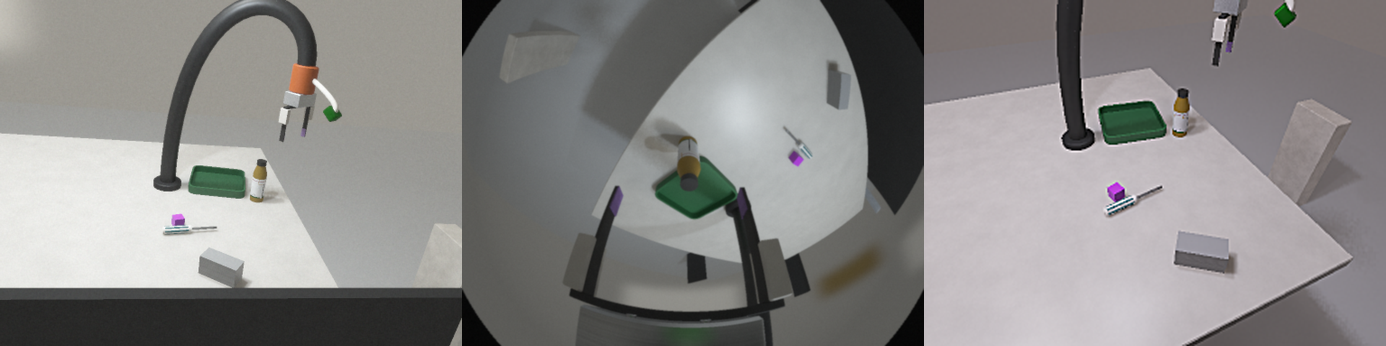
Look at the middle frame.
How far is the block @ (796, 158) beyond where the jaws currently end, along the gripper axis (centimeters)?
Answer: 21.3 cm
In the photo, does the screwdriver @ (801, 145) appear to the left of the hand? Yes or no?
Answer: no
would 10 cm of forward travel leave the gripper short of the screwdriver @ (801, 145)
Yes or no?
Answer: yes
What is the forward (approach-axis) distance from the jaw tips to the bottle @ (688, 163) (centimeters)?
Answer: 12.9 cm
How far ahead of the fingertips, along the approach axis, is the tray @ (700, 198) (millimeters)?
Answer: 226 mm
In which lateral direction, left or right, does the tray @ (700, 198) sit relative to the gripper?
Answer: right
